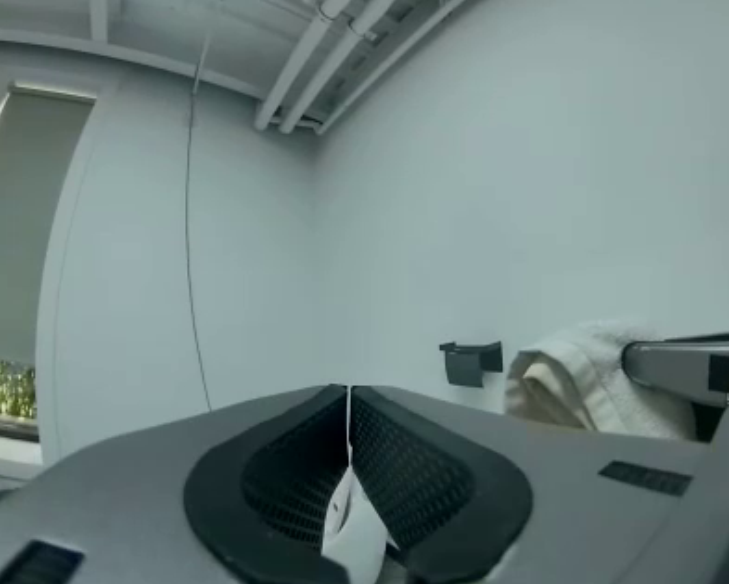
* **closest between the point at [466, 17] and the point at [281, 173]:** The point at [466, 17]
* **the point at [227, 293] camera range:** 1.54 metres
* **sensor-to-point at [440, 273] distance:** 1.11 metres
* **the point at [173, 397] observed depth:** 1.31 metres
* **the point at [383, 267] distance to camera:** 1.37 metres
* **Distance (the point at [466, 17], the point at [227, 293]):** 1.96 metres
